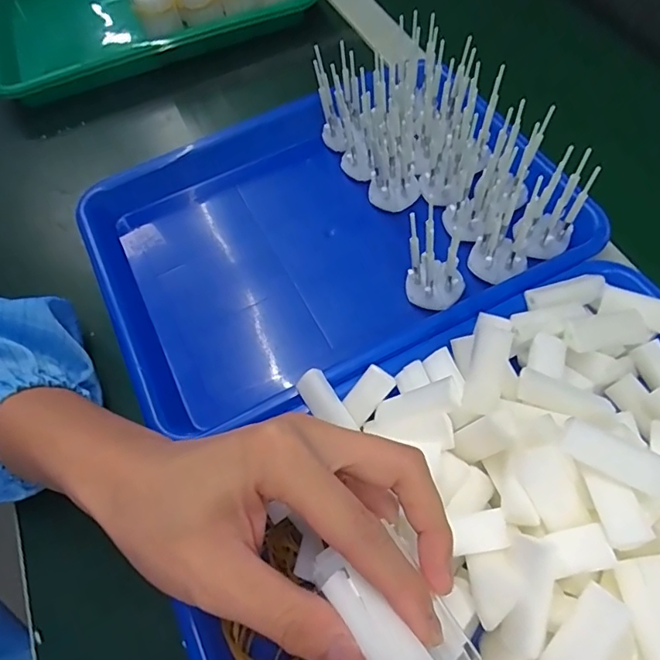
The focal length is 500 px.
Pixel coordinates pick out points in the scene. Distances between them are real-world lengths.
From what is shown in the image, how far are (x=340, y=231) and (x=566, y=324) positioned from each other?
0.585 ft

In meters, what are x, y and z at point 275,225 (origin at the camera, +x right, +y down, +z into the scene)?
(-0.044, -0.084, 0.408)

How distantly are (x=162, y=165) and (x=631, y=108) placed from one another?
95.9cm

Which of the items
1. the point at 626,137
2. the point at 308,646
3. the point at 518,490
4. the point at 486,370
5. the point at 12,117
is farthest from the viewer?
the point at 626,137

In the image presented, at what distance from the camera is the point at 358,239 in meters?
0.383

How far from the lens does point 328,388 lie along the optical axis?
28.3cm

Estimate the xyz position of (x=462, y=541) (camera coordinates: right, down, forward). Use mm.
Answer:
(60, 96, 224)

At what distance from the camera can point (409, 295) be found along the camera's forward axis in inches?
13.70

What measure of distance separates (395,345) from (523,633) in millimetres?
161

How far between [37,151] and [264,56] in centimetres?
24.6

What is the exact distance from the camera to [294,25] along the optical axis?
0.533m

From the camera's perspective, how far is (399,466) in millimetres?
196

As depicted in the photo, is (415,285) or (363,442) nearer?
(363,442)

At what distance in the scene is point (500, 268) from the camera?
0.345 metres

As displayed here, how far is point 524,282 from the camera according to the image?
1.061 feet

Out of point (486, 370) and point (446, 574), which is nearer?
point (446, 574)

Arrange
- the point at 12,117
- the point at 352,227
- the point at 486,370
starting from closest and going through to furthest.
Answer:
the point at 486,370 → the point at 352,227 → the point at 12,117

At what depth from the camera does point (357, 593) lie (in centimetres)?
17.6

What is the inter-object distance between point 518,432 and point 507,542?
0.051 metres

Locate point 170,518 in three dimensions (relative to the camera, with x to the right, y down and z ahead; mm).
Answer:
(-61, 72, 189)

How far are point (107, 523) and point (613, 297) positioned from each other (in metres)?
0.299

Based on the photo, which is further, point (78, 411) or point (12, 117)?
point (12, 117)

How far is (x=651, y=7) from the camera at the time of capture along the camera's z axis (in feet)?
4.101
